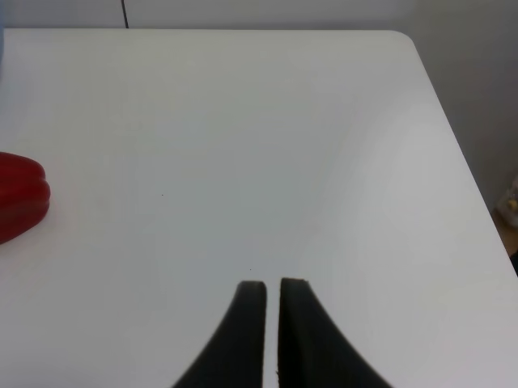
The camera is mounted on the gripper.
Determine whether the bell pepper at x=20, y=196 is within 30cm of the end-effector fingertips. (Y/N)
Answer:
N
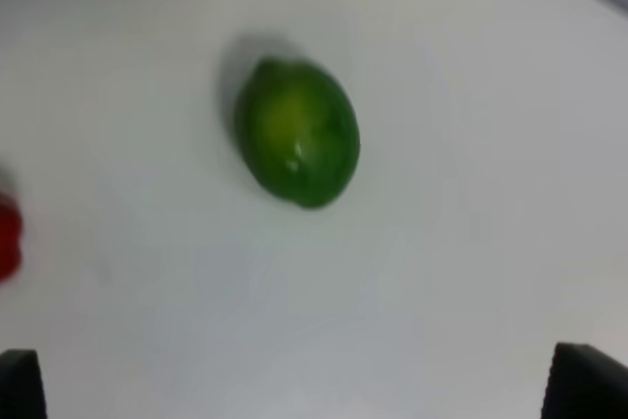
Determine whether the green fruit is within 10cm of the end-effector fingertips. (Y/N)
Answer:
N
